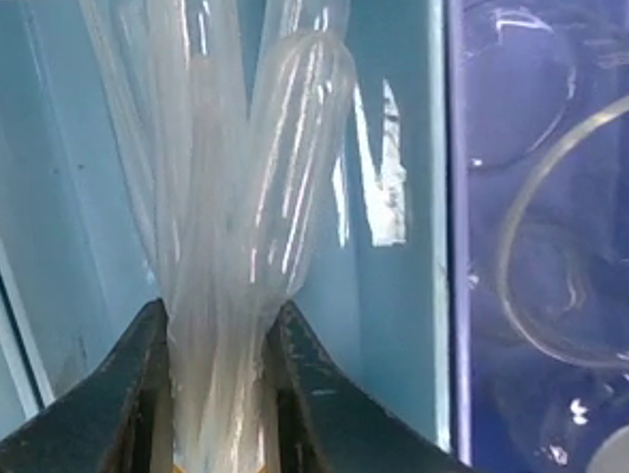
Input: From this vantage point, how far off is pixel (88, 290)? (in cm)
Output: It's about 20.6 cm away.
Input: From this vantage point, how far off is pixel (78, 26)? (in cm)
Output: It's about 18.2 cm away.
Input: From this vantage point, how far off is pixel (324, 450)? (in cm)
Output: It's about 8.2 cm away.
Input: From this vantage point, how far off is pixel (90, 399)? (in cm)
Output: It's about 9.6 cm away.
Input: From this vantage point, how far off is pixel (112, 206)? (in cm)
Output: It's about 20.6 cm away.
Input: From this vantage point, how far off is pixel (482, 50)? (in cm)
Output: It's about 20.6 cm away.
